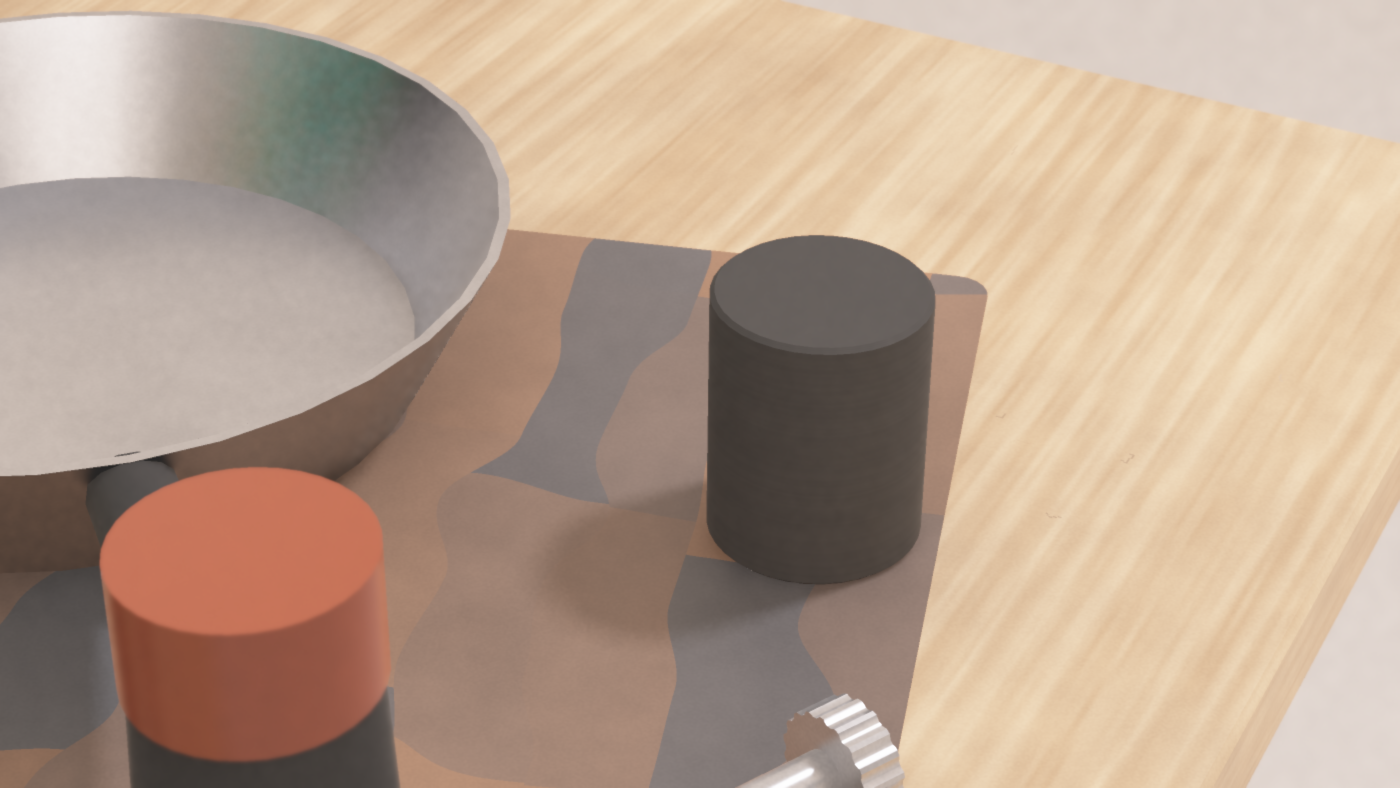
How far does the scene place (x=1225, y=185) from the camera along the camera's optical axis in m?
0.843

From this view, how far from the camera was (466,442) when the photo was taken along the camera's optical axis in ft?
2.381

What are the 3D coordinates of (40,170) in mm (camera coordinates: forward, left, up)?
(829, 194, 66)

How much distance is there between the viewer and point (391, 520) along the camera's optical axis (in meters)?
0.697

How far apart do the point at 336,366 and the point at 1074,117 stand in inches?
10.35

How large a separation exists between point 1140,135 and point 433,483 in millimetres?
278

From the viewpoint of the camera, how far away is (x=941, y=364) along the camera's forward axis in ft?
2.490

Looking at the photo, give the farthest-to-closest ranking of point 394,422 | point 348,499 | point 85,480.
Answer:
point 394,422
point 85,480
point 348,499

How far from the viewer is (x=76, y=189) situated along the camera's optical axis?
0.826m

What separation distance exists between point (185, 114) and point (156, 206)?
0.102ft

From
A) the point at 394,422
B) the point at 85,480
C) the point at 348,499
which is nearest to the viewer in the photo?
the point at 348,499

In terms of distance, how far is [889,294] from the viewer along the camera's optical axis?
659 mm

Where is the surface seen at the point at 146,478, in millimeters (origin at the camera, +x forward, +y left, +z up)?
(630, 124, -19)

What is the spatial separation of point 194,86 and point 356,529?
54.8 centimetres

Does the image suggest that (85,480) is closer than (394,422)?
Yes

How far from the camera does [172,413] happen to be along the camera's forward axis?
728 mm

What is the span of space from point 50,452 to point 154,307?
0.072 meters

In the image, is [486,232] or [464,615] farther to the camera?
[486,232]

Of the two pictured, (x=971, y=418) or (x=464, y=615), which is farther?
(x=971, y=418)

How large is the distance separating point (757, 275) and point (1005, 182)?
0.648 ft

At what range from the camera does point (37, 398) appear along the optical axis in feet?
2.407

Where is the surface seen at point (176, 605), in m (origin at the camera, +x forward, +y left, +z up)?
(0.293, 0.054, -0.022)

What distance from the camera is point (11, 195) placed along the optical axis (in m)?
0.823
